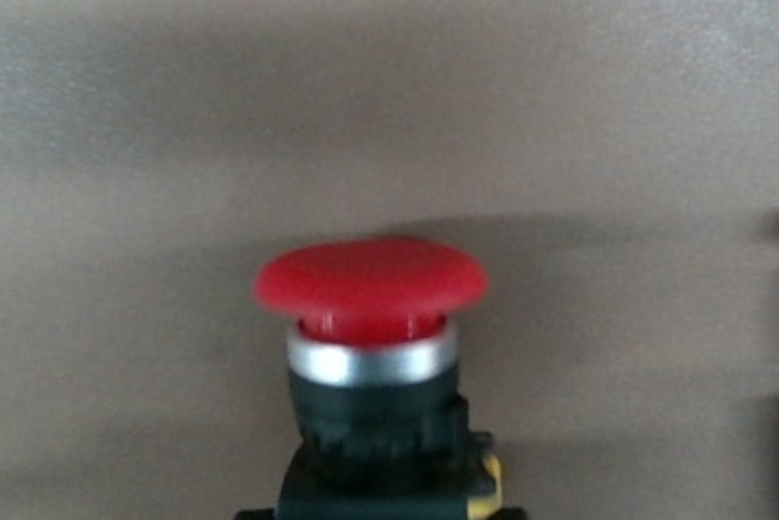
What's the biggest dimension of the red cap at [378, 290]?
Roughly 3.9 cm.

